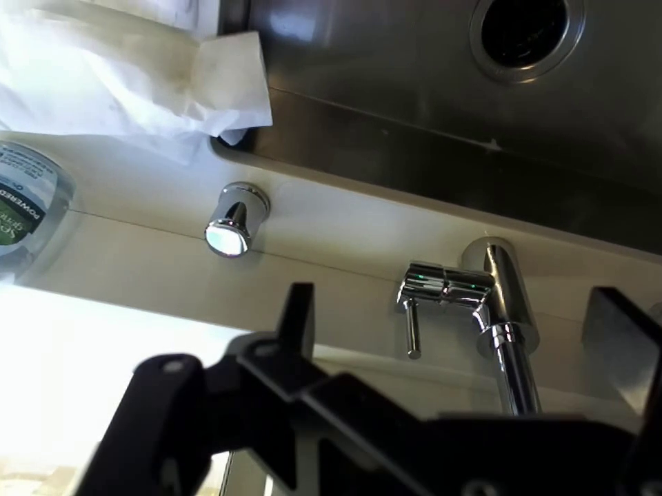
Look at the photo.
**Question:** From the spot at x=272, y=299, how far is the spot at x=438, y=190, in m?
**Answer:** Roughly 0.201 m.

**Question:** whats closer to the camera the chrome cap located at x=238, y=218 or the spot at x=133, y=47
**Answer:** Should be the spot at x=133, y=47.

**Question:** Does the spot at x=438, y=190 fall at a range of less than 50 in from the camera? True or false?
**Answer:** true

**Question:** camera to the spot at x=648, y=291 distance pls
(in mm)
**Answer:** Depth: 518 mm.

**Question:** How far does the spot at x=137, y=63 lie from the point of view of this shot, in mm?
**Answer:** About 360 mm from the camera.

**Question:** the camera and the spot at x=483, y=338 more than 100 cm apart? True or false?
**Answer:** false

